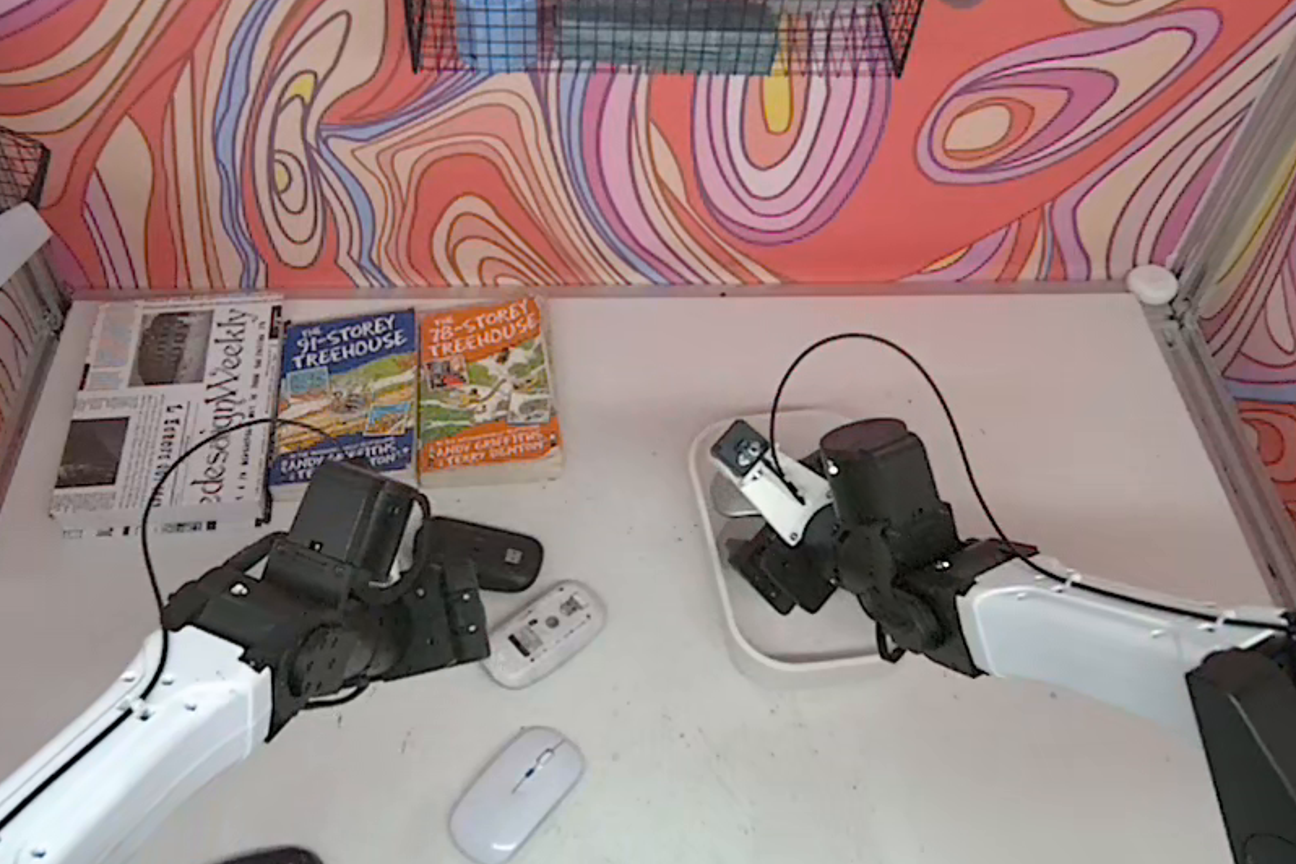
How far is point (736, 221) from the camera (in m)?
1.204
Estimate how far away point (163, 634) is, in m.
0.568
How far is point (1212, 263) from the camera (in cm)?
122.5
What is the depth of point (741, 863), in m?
0.870
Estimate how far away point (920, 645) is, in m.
0.700
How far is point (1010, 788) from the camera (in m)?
0.903
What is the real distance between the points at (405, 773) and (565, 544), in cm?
23.4
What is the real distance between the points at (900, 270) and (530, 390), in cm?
43.6
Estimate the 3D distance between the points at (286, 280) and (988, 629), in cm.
82.1
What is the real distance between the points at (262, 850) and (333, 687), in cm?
29.9
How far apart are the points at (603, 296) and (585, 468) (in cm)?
24.7
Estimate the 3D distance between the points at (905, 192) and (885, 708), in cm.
52.0
